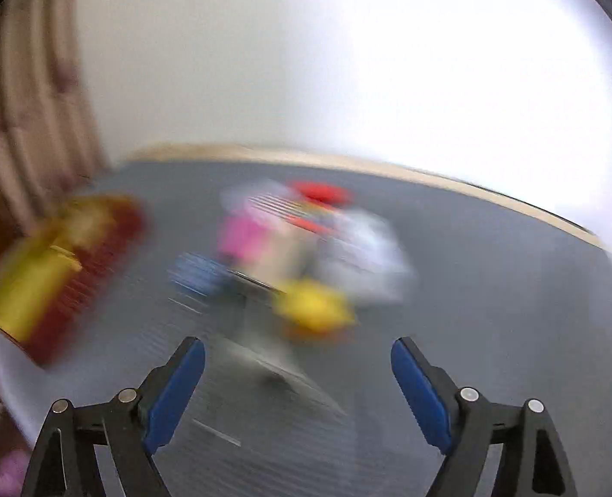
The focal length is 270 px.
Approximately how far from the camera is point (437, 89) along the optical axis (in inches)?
14.12

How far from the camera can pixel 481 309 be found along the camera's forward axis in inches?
8.45

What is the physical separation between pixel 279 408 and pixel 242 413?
0.03 metres

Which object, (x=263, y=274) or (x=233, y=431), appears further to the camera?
(x=263, y=274)

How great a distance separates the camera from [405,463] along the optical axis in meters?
0.12

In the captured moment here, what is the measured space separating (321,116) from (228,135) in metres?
0.22

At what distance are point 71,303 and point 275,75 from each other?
0.49 metres

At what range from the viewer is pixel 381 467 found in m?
0.12

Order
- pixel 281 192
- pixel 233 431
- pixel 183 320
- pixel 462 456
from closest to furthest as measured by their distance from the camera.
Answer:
pixel 462 456, pixel 233 431, pixel 183 320, pixel 281 192

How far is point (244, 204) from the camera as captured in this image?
32.4 cm

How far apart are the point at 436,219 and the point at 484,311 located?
0.15 m

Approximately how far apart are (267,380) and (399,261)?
177 millimetres

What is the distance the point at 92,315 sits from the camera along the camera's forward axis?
0.21 metres

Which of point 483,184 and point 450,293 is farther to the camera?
point 483,184

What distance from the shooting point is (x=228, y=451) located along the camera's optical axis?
13.0 cm

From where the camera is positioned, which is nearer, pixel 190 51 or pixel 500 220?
pixel 500 220

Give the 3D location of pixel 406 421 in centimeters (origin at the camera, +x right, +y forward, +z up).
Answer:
(7.2, 14.5, -11.9)

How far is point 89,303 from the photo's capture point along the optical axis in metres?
0.22

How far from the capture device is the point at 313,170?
43.4cm

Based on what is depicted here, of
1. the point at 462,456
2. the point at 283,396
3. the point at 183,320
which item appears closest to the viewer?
the point at 462,456

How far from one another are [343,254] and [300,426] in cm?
14.3

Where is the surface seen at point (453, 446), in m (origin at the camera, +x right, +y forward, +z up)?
(0.041, 0.048, -0.052)

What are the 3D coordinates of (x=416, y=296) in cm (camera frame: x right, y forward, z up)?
(10.5, 23.1, -4.4)
